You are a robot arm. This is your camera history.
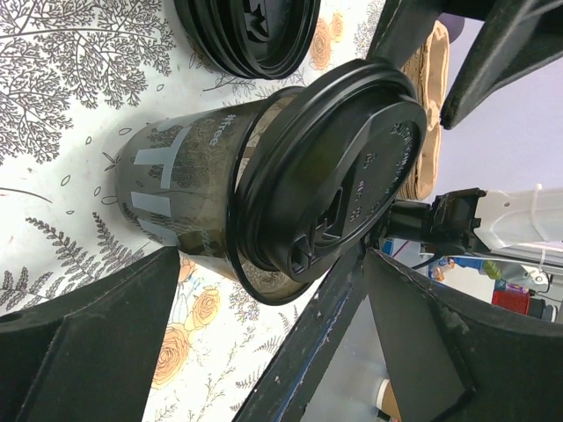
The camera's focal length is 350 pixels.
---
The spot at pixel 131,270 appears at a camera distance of 11.1 centimeters.
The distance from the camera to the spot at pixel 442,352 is 8.1 centimeters.
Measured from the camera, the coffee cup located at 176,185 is 13.3 centimeters away.
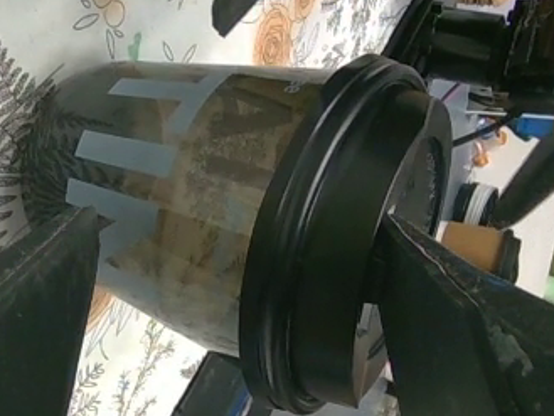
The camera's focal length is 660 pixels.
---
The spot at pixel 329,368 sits 14.1 centimeters from the camera.
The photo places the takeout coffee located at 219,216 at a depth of 14.2 centimeters.
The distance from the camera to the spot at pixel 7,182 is 18.3 centimeters.
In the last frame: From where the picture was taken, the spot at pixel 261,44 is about 30.3 centimeters away.
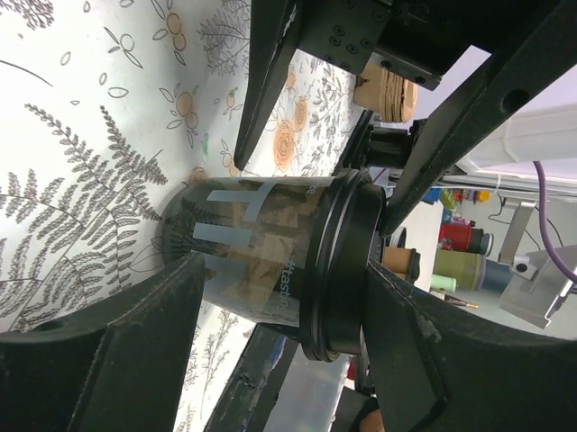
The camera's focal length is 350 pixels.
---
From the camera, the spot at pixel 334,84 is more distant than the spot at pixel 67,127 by 26.4 centimeters.
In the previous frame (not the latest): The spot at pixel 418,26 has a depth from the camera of 53.5 centimeters.
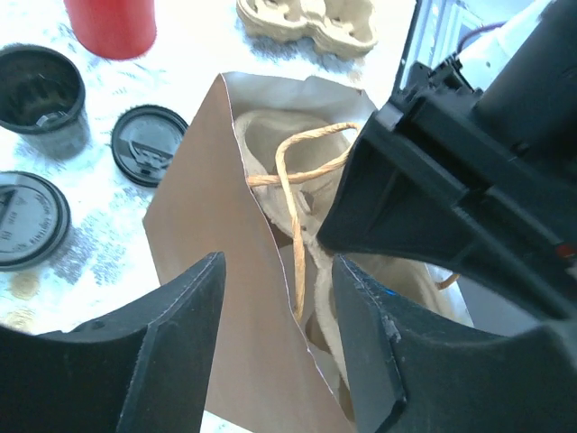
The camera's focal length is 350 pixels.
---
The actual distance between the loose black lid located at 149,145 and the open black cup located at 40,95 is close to 12.7 centimeters.
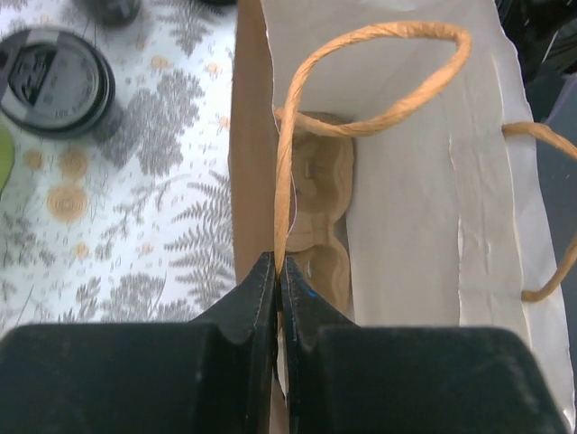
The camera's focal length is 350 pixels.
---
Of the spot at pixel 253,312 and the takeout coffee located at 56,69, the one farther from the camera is the takeout coffee located at 56,69.
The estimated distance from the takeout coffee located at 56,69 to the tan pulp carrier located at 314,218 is 25.0 centimeters.
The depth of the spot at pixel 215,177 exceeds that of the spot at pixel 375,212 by 8.1 centimeters.
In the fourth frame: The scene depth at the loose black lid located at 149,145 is 41.5 centimeters.
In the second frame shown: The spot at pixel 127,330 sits 26.2 centimeters from the camera.
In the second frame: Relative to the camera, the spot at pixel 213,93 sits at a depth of 15.6 centimeters.
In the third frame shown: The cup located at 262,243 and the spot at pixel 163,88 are 8.9 centimeters apart.
